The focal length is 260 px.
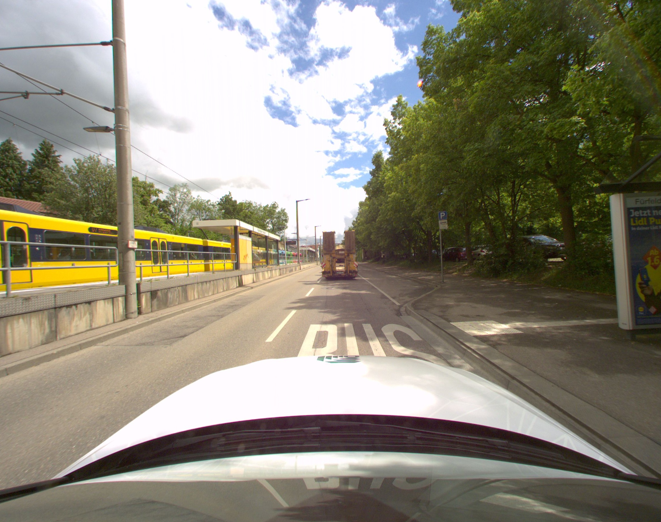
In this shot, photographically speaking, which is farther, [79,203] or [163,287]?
[79,203]

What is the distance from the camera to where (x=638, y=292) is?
12.5 ft

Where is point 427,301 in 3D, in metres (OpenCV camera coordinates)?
(3.06, 1.25, 8.13)

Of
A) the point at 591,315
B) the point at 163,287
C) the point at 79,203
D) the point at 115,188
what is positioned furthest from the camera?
the point at 79,203

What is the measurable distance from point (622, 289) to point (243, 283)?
13.9 m

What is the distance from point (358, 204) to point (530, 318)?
119 ft

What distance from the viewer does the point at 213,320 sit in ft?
22.5

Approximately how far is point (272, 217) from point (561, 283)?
6438cm

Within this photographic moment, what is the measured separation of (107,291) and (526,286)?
1326cm

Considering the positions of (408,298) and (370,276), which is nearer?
(408,298)

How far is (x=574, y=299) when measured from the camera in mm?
6991

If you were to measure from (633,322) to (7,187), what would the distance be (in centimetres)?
5022

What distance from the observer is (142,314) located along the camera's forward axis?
7003mm

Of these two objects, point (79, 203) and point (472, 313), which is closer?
point (472, 313)

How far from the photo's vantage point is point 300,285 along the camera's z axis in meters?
15.6

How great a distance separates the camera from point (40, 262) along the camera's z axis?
958 cm

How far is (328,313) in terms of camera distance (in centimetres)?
747

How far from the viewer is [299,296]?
10.8m

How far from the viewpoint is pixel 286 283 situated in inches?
671

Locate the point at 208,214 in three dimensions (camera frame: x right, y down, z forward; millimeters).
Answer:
(-27636, -10368, 59260)

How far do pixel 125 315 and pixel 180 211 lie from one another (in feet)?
122

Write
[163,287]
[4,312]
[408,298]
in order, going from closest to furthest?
[4,312] < [163,287] < [408,298]

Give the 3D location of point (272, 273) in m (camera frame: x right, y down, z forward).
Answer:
(-4.61, 0.94, 20.72)
